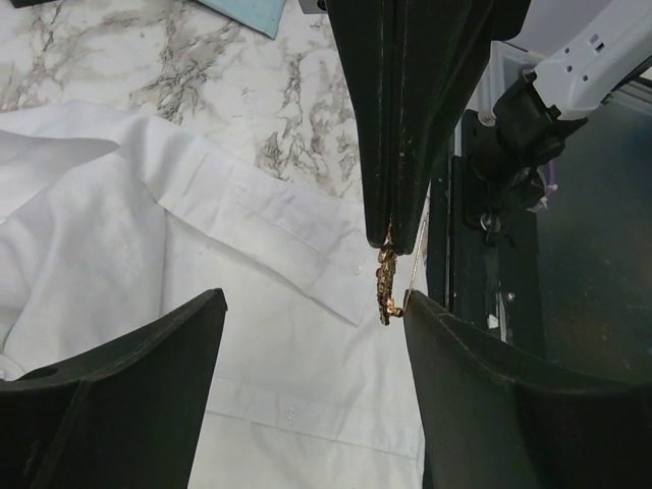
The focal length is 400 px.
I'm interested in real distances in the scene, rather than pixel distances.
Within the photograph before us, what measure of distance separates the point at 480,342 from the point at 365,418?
31.5cm

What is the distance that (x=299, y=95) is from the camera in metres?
0.511

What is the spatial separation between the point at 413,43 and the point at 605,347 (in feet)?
1.806

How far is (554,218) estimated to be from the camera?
0.560 m

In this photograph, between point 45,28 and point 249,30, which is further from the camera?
point 249,30

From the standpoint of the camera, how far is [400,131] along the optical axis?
104mm

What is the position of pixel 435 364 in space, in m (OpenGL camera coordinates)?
(0.028, -0.030, -0.105)

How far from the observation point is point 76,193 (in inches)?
12.02

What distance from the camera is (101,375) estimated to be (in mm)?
72

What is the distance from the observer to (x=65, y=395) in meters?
0.061

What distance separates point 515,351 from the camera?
88 millimetres

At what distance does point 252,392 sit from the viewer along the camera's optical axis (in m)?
0.353

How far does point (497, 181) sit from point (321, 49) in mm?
304

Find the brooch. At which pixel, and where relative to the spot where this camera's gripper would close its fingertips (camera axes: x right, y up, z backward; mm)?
(387, 288), offset (25, 6, 22)

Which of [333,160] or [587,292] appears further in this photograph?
[587,292]

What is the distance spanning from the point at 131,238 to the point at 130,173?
0.063 meters

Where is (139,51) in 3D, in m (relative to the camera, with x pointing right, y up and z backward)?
(-0.223, 0.233, -0.464)

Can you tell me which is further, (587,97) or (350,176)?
(350,176)
